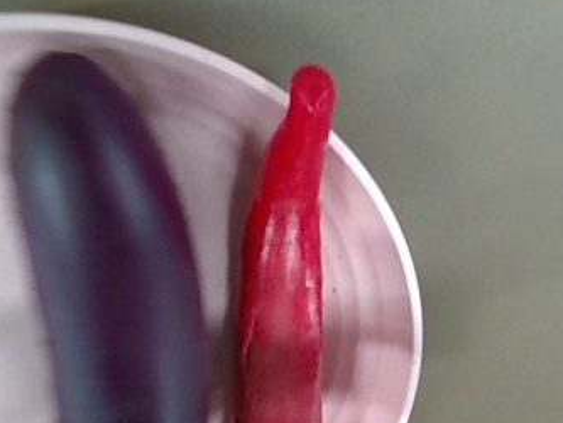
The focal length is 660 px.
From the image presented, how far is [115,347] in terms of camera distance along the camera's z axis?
0.16m

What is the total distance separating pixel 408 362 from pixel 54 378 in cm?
10.1

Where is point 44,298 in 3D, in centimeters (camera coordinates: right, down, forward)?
(-5.7, 2.1, 16.1)

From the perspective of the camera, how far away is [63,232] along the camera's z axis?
5.94 inches

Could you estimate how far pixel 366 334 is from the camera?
20.7 cm

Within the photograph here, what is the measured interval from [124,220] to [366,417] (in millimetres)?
112

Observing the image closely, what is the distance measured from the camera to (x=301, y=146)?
0.16 metres

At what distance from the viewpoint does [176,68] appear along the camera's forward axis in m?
0.16

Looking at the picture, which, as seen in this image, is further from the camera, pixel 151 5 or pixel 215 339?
pixel 215 339

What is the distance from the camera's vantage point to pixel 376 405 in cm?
21.1

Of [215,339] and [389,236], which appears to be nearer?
[389,236]

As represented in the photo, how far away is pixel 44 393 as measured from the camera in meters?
0.20

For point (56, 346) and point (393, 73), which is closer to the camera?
point (56, 346)

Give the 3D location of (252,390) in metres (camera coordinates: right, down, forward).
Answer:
(-0.008, 0.050, 0.183)

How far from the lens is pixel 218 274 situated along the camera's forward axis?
0.647 ft

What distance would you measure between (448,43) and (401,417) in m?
0.12

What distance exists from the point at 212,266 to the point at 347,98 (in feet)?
0.21
